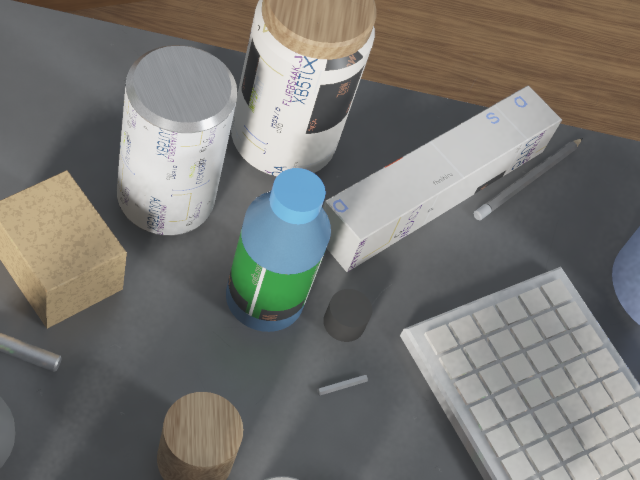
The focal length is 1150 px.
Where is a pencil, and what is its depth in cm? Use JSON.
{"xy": [526, 180], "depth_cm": 83.9}
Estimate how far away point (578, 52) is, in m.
2.223
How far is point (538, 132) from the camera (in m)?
0.820
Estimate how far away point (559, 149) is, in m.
0.865
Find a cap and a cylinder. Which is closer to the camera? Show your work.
Cap: pixel (347, 315), depth ~ 73.4 cm
Cylinder: pixel (199, 438), depth ~ 64.3 cm
Depths: 64.3 < 73.4
Answer: cylinder
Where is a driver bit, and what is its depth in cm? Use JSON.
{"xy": [342, 384], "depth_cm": 72.6}
